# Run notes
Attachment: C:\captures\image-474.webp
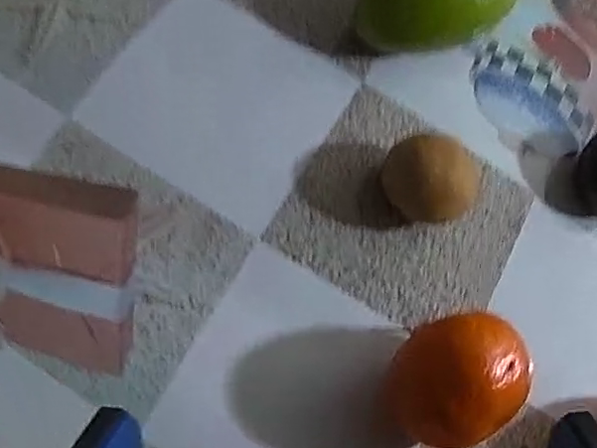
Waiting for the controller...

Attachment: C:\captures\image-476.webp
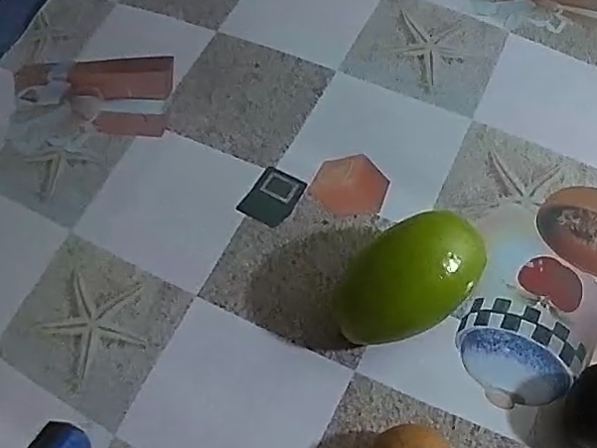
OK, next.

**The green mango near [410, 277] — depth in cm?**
19.8 centimetres

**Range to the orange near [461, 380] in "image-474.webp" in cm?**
13.5 centimetres

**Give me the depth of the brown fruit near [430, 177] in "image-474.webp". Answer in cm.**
16.2 centimetres

